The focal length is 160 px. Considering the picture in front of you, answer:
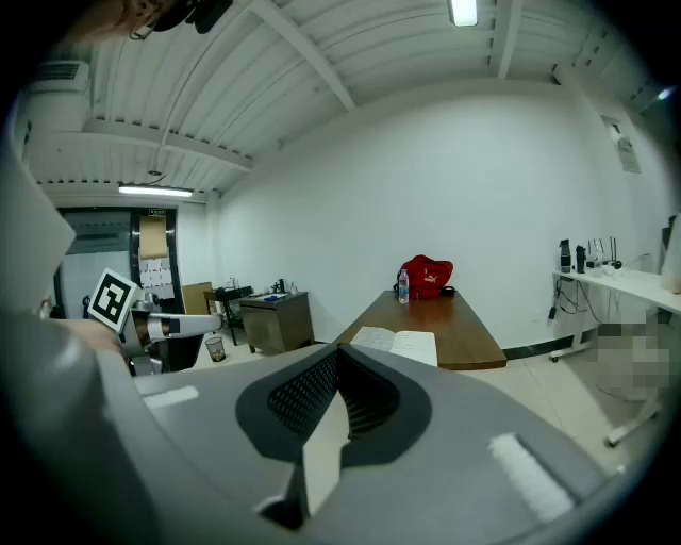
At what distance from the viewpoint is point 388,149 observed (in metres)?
1.246

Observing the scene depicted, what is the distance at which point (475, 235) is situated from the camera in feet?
3.349

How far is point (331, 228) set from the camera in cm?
160.2

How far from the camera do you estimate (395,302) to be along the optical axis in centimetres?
103.8

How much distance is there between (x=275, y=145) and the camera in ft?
6.250

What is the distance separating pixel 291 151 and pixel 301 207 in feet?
2.747

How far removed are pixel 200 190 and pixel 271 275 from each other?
2.730 meters

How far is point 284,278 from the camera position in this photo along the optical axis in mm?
1986

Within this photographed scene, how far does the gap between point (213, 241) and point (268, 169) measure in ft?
6.358

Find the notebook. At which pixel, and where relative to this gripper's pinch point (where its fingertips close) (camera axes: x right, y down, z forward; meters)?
(400, 341), offset (0.226, 0.217, 0.437)

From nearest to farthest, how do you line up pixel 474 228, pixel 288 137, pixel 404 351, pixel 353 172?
pixel 404 351, pixel 474 228, pixel 353 172, pixel 288 137

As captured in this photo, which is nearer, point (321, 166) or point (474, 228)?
point (474, 228)

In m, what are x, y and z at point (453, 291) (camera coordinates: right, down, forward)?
(0.774, 0.158, 0.969)

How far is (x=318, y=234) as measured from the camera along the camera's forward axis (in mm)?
1681

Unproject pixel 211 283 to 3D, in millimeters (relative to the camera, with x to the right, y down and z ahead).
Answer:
(-2715, 326, 2829)

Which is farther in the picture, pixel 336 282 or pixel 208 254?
pixel 208 254

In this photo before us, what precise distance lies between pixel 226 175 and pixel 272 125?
1.442 meters

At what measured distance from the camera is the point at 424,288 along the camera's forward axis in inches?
39.71
